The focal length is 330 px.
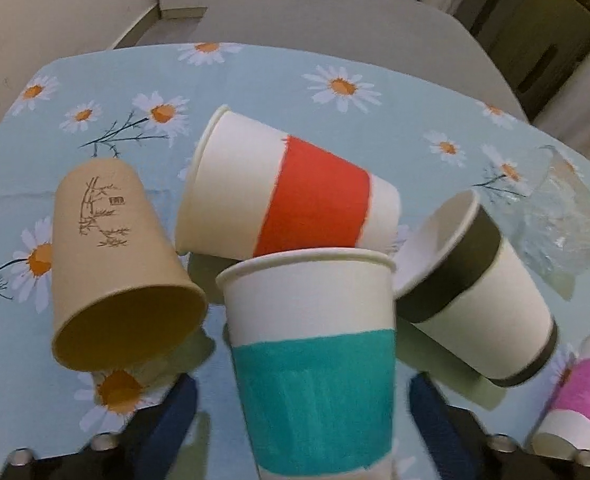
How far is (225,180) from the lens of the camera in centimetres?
12.3

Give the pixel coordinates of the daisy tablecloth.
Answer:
(13, 362)

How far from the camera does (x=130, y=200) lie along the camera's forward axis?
0.423ft

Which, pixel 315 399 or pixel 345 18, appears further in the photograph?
pixel 345 18

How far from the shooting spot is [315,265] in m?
0.11

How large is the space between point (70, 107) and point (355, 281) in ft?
0.91

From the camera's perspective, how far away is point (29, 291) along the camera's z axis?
0.486 feet

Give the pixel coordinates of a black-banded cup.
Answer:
[479,293]

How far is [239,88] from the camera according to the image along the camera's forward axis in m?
0.25

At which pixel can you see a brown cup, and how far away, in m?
(114, 266), 0.099 m

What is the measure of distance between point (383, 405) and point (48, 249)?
0.20 meters

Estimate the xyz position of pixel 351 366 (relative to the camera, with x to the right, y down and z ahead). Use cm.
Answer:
(1.8, 4.0, 9.8)

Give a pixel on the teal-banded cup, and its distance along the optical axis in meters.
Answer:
(315, 367), 0.097 meters

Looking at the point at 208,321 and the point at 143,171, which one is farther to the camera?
the point at 143,171

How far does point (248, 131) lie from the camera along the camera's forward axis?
0.13 meters

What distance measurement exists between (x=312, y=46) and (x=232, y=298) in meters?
0.36

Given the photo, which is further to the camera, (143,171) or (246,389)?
(143,171)

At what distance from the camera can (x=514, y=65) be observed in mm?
722

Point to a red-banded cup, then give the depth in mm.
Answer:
(294, 197), 131 mm

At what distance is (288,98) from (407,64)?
0.24 metres

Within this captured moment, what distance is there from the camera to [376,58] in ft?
1.22

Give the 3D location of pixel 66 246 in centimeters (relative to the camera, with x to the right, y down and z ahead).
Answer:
(-8.9, -0.1, 10.6)
